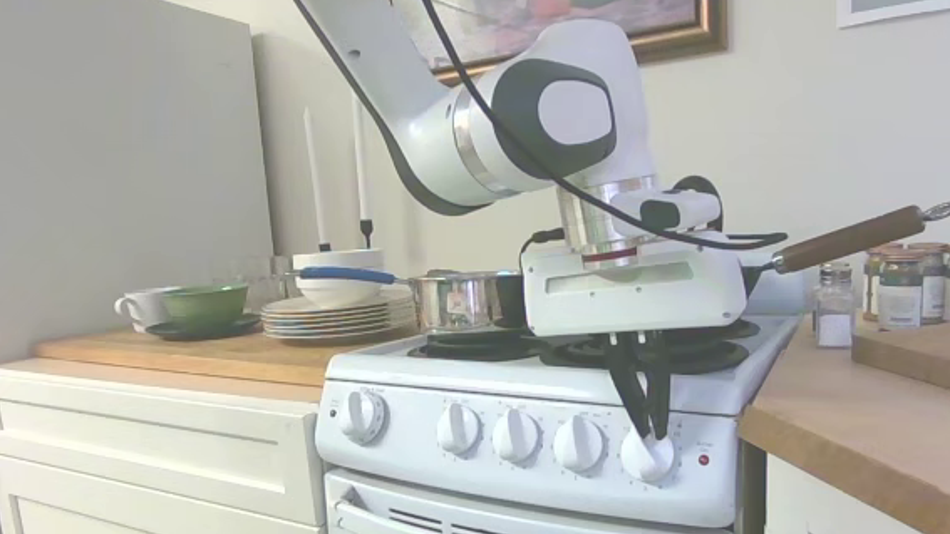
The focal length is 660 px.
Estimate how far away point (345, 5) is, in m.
0.475
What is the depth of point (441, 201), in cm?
54.5
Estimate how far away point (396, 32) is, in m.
0.513
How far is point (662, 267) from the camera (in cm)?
53.4
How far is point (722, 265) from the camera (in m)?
0.500
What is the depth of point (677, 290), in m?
0.528
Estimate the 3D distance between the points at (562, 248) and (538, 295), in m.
0.048
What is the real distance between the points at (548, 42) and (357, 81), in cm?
14.9
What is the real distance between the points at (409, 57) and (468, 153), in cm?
11.0
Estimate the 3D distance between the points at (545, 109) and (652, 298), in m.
0.180
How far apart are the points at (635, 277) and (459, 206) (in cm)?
15.6
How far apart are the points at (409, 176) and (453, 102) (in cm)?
7.8
